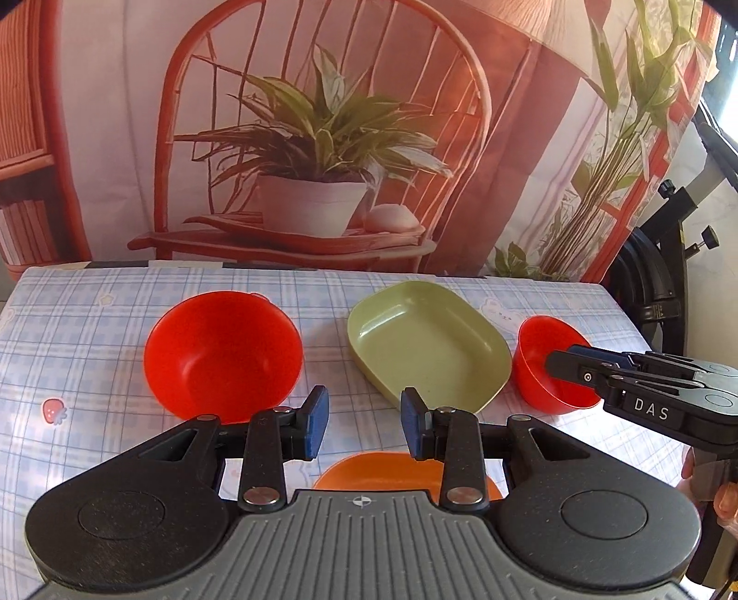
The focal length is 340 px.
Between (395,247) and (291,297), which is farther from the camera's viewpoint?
(395,247)

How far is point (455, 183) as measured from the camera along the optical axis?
46.5cm

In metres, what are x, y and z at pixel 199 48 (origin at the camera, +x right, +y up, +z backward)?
(-0.166, 0.269, -0.246)

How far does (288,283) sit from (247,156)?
0.532ft

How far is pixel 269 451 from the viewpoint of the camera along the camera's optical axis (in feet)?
0.245

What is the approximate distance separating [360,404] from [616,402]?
20.0 cm

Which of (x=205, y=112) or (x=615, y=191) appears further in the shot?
(x=615, y=191)

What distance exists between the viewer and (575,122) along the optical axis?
397 mm

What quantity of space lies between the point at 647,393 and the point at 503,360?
0.638 feet

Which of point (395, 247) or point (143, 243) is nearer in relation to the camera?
point (143, 243)

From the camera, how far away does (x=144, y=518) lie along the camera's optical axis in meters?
0.046

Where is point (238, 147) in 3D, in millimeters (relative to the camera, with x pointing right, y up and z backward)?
(-143, 189, -350)

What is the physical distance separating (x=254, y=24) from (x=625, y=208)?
2.425 ft

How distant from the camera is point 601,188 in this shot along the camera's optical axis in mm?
504

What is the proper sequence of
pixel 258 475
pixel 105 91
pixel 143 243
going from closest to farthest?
1. pixel 258 475
2. pixel 105 91
3. pixel 143 243

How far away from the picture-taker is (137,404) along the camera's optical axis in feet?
0.752

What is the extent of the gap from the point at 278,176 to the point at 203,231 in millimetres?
130

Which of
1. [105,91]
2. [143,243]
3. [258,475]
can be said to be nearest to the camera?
[258,475]

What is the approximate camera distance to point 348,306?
0.362m

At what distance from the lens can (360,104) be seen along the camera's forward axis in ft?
1.127

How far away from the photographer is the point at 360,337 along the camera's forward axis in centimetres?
31.5

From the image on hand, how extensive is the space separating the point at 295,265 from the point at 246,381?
0.848 feet

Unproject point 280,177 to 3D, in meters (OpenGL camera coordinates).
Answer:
(-0.100, 0.163, -0.393)
